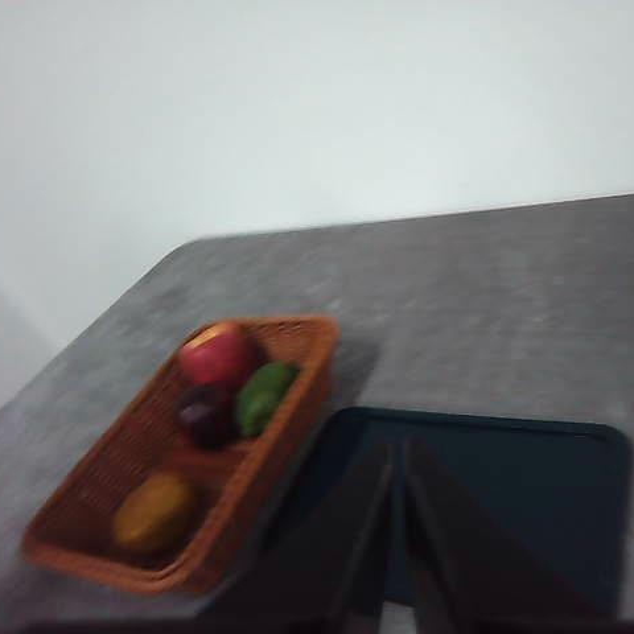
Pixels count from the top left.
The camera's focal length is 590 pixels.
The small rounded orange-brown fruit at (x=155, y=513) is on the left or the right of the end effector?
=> Left
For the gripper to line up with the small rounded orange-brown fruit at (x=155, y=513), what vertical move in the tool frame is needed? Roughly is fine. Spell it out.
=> Down twenty-five centimetres
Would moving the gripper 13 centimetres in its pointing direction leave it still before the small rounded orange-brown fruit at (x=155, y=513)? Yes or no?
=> Yes
